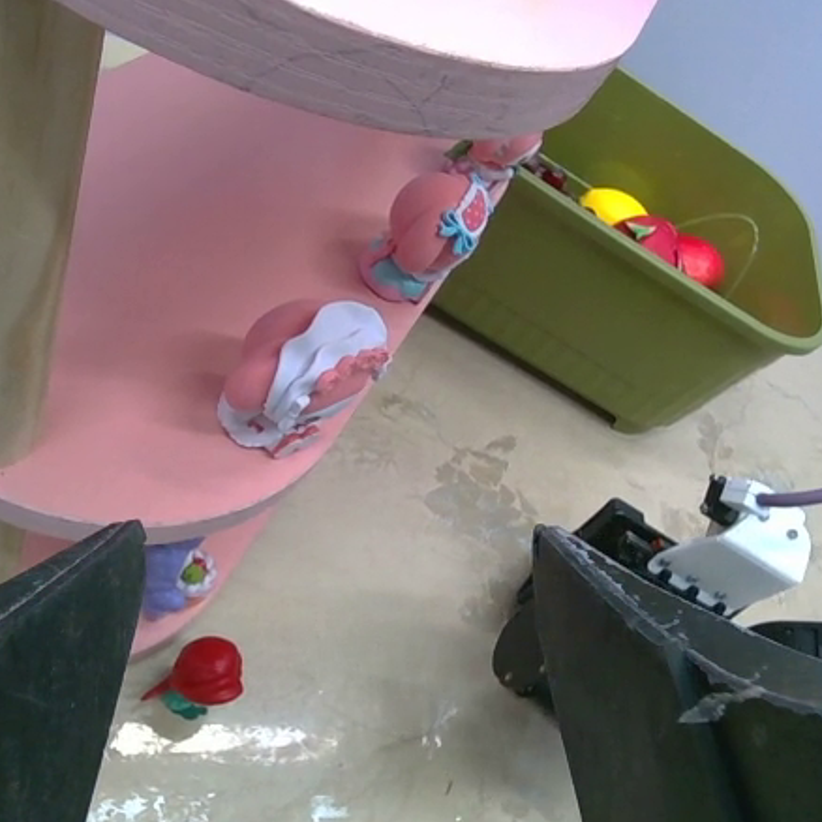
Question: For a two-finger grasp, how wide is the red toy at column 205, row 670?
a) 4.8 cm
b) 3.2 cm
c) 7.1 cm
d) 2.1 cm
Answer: b)

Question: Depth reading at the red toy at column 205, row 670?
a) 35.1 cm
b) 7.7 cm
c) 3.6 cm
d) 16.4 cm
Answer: a)

